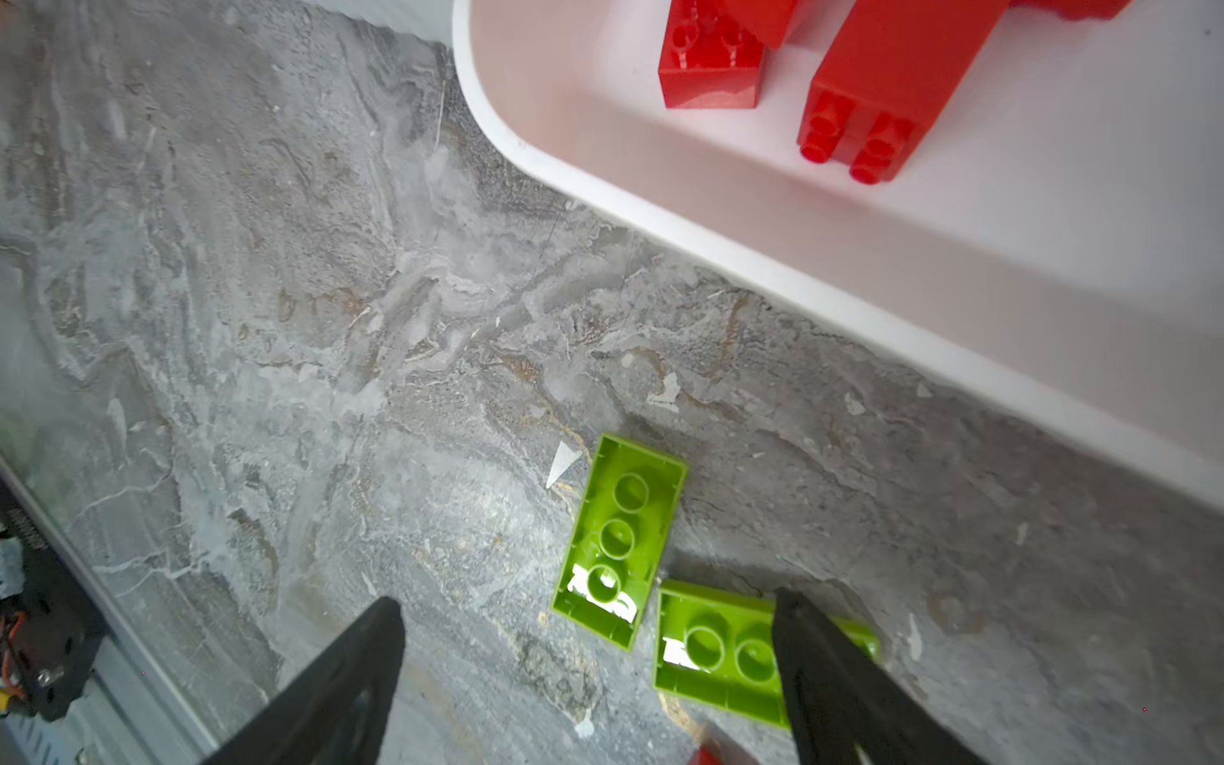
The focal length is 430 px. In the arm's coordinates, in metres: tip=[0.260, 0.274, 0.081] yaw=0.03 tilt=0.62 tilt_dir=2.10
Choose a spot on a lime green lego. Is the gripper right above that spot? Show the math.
Lime green lego: at (635, 484)
Spot straight below the gripper: (644, 547)
Error right in the picture ≈ -0.003 m
Error up in the picture ≈ 0.020 m
Picture right, in the arm's axes = (cos(yaw), sin(yaw)) = (cos(0.03), sin(0.03)) = (1.000, 0.030)
Picture up, in the arm's axes = (-sin(yaw), cos(yaw)) = (-0.030, 1.000)
Move = error right * picture right + error up * picture up = -0.003 * (1.000, 0.030) + 0.020 * (-0.030, 1.000) = (-0.004, 0.020) m
Target = tip + move = (0.260, 0.274) + (-0.004, 0.020) = (0.256, 0.294) m
Distance to move = sqrt((-0.004)^2 + 0.020^2) = 0.02040 m
Lined up (within 0.02 m)? 0.02040 >= 0.02, so no
